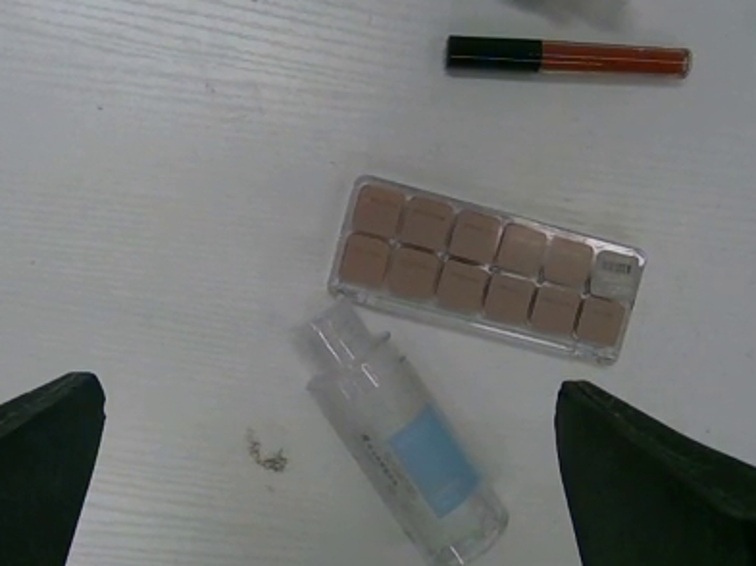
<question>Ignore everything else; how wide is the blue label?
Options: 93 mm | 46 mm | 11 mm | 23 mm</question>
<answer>23 mm</answer>
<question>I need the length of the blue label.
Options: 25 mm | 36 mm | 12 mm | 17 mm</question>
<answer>36 mm</answer>
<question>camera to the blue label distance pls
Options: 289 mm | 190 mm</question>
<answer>289 mm</answer>
